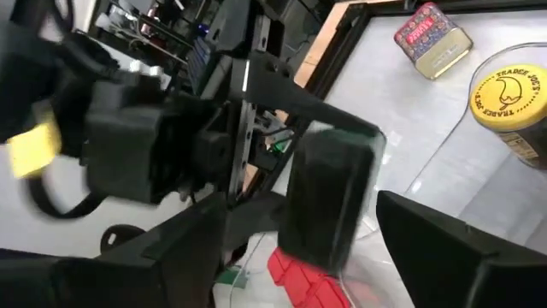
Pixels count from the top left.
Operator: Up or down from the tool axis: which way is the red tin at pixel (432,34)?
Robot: Up
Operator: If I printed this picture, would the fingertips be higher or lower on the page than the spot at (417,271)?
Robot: Higher
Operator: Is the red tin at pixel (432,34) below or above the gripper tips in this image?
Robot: Above
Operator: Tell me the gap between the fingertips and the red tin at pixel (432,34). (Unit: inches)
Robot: About 14.1in
